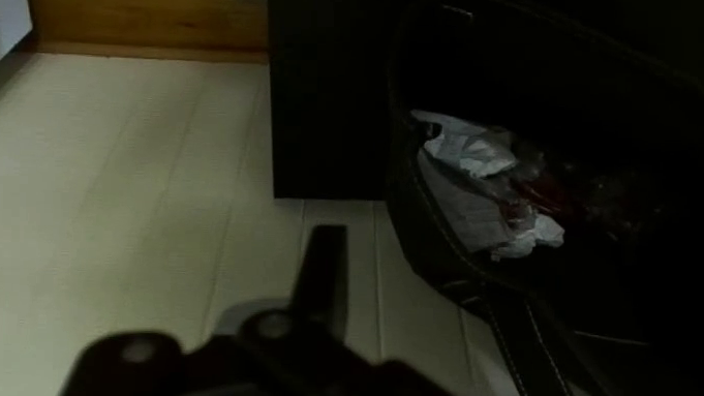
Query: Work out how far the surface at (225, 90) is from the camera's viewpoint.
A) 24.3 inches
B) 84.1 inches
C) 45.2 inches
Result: C
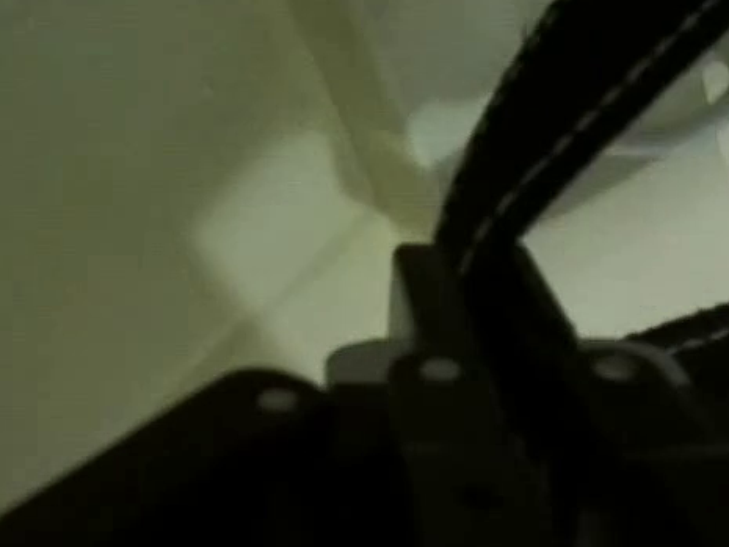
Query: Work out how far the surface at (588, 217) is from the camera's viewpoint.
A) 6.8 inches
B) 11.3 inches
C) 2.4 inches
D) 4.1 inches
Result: B
